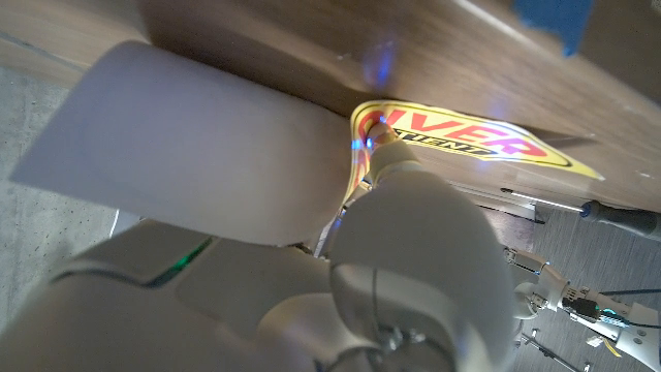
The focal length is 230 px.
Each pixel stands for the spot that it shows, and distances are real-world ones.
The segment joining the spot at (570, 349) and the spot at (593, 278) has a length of 1.6 ft.
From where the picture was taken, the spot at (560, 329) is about 5.4 ft away.
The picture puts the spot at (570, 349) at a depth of 5.2 ft.
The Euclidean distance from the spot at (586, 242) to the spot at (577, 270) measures 0.6 ft.
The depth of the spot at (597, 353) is 4.8 ft.
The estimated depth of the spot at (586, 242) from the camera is 5.2 ft.
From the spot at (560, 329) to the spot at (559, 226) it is 2.2 ft.
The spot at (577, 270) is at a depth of 5.3 ft.
